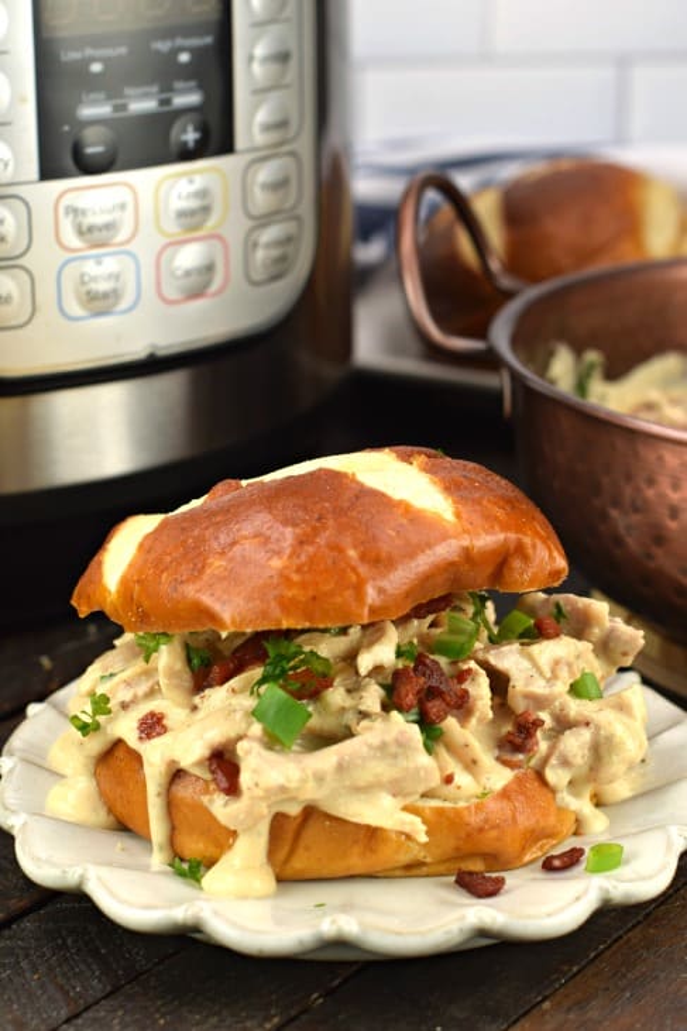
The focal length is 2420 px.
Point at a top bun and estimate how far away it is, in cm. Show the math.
Position in the image: (322, 545)
Opposite edges: (81, 578), (542, 519)
Size in pixels = √((542 - 81)² + (578 - 519)²) = 465 px
Physical size ≈ 10.4 cm
Distance = focal length · physical size / size in pixels = 2420 · 10.4 / 465 = 54.1 cm
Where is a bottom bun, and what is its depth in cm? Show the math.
Position in the image: (350, 842)
Opposite edges: (113, 813), (570, 834)
Size in pixels = √((570 - 113)² + (834 - 813)²) = 457 px
Physical size ≈ 10.1 cm
Distance = focal length · physical size / size in pixels = 2420 · 10.1 / 457 = 53.5 cm
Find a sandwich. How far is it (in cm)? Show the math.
Position in the image: (349, 680)
Opposite edges: (78, 688), (628, 663)
Size in pixels = √((628 - 78)² + (688 - 663)²) = 551 px
Physical size ≈ 12.3 cm
Distance = focal length · physical size / size in pixels = 2420 · 12.3 / 551 = 54.0 cm
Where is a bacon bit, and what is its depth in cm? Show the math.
Position in the image: (429, 688)
Opposite edges: (391, 681), (469, 698)
Size in pixels = √((469 - 391)² + (698 - 681)²) = 80 px
Physical size ≈ 1.8 cm
Distance = focal length · physical size / size in pixels = 2420 · 1.8 / 80 = 54.5 cm
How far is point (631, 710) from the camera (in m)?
0.567
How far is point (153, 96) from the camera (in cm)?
63.0
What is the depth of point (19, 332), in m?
0.627
